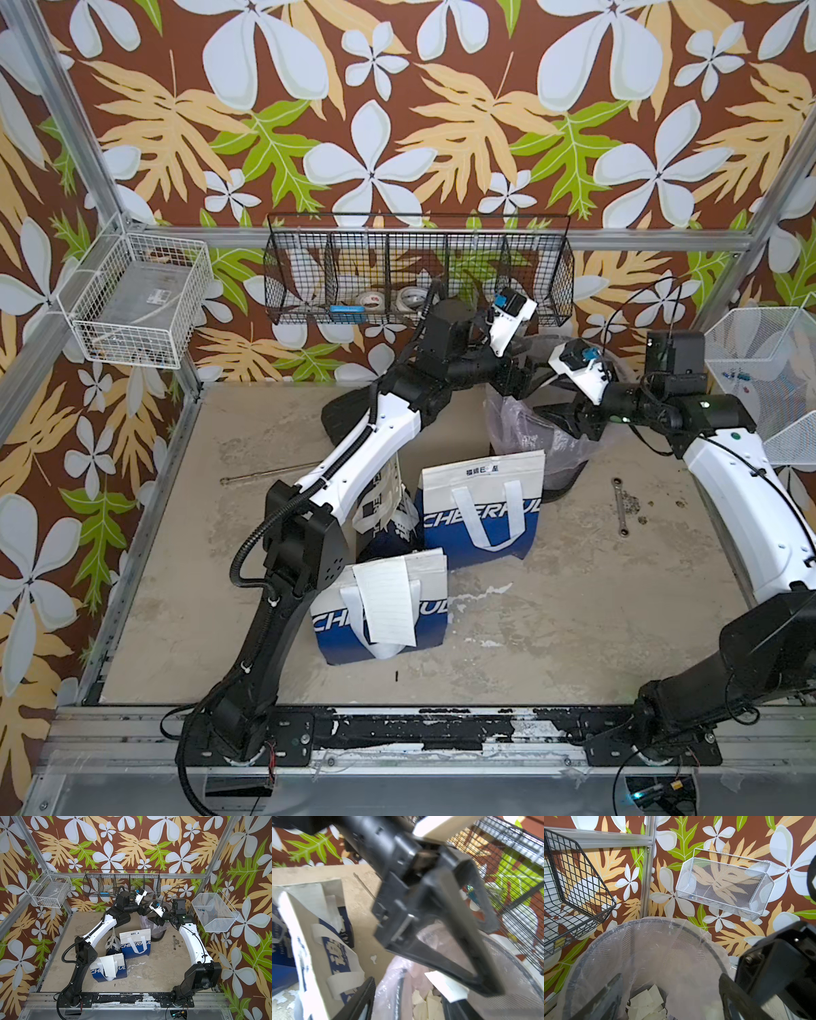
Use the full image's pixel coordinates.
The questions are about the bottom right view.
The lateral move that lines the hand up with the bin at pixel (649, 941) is 0.052m to the left.
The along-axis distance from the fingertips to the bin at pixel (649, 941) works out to 0.163m.
